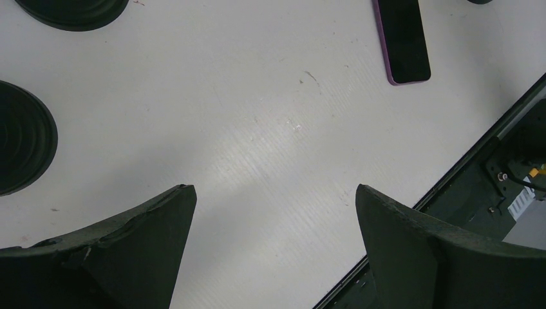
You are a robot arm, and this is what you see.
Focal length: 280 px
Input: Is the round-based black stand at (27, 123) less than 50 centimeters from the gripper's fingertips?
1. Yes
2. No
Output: 1.
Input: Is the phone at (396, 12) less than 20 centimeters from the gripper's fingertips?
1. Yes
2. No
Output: 2.
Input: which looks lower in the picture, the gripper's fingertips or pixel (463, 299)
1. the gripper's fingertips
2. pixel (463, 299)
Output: 2.
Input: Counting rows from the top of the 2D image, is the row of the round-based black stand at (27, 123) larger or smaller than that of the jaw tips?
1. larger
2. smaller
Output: 2.
